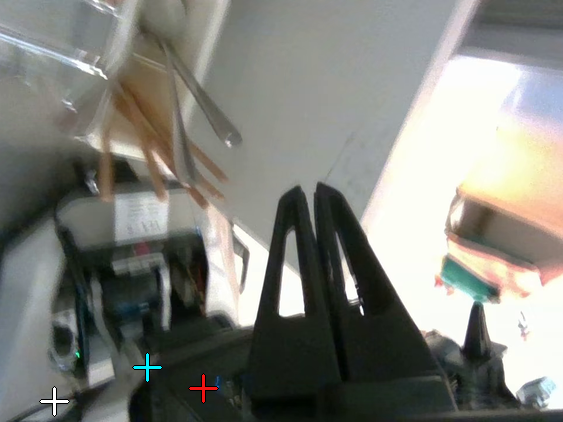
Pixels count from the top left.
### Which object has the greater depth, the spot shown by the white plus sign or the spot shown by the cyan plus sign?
That's the spot shown by the white plus sign.

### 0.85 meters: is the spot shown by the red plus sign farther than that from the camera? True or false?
False

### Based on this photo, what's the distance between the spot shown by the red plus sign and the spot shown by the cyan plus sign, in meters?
Somewhere around 0.084 meters.

